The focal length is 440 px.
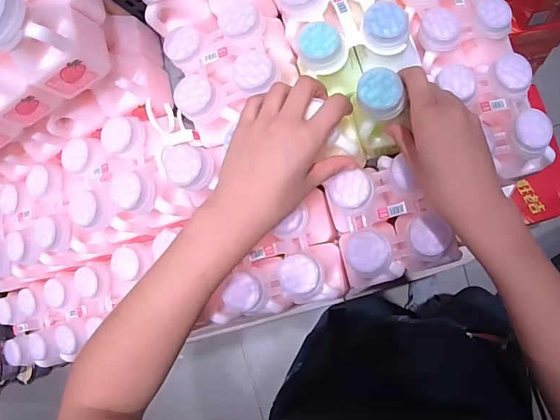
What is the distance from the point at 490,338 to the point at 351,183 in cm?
23.7

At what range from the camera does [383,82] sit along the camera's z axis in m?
0.341

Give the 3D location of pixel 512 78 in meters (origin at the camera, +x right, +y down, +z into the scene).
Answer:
(0.213, -0.125, 0.355)

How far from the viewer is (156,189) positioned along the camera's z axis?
423mm

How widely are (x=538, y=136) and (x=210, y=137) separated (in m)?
0.319

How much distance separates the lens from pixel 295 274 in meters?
0.395

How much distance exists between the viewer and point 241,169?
13.19 inches

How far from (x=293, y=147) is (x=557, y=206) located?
0.867 metres

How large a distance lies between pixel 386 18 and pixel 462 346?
321 mm

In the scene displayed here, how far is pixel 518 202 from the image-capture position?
0.909 m

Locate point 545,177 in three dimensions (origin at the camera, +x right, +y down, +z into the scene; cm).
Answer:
(62.3, -8.9, 90.5)

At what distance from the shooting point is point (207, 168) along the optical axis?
39.2 cm

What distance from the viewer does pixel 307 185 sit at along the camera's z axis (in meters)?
0.353

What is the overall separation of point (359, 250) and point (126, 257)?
245mm

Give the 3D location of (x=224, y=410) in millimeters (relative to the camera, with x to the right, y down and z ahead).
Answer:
(-197, 701, 1433)

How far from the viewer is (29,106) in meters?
0.351

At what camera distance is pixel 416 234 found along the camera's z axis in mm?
371
